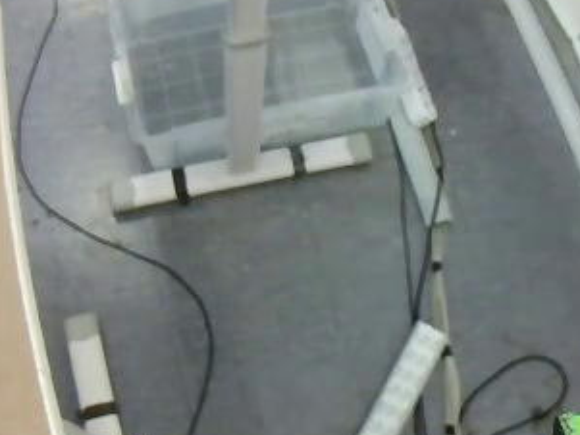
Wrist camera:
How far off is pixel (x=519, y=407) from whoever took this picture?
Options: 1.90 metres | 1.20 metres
1.20 metres
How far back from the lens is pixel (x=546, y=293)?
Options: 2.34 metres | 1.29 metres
1.29 metres
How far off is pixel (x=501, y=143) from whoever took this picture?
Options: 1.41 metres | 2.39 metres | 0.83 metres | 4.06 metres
1.41 metres
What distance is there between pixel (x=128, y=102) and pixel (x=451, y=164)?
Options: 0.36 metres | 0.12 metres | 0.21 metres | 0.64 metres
0.64 metres
